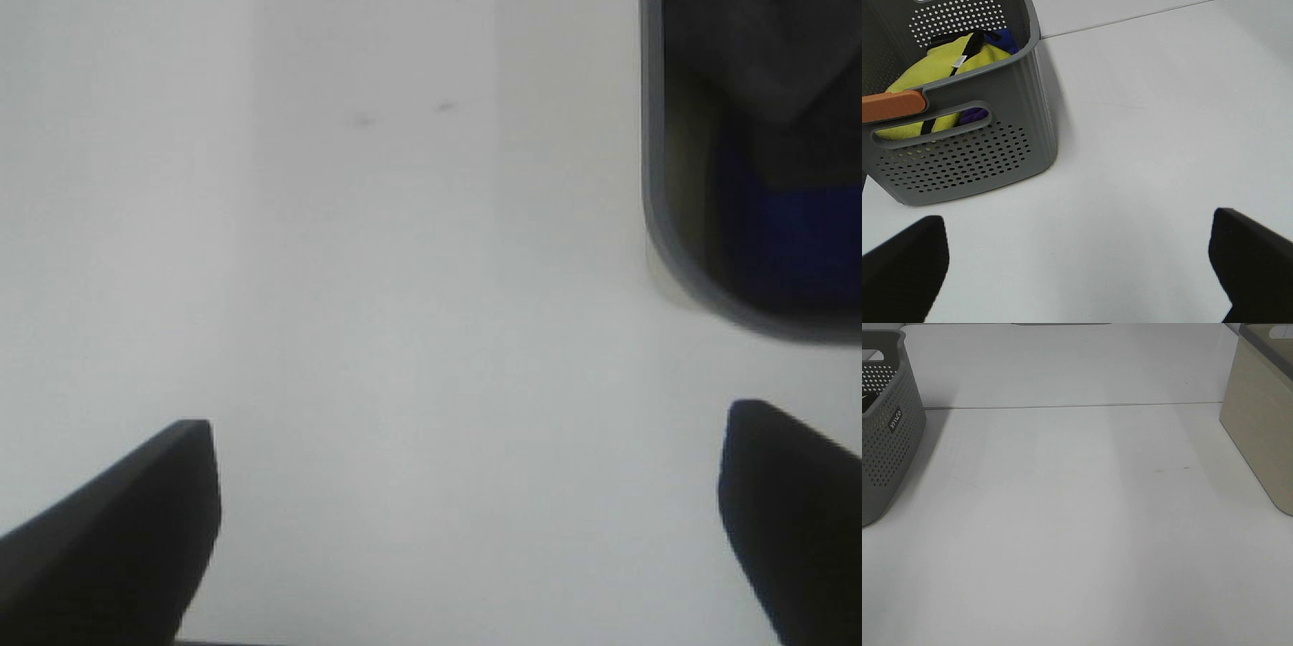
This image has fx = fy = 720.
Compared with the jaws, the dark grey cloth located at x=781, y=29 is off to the right.
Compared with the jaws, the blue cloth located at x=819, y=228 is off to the right.
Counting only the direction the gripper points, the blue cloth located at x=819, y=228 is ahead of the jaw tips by 0.26 m.
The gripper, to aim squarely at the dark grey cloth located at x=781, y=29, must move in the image up.
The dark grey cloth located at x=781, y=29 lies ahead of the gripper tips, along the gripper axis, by 0.30 m.
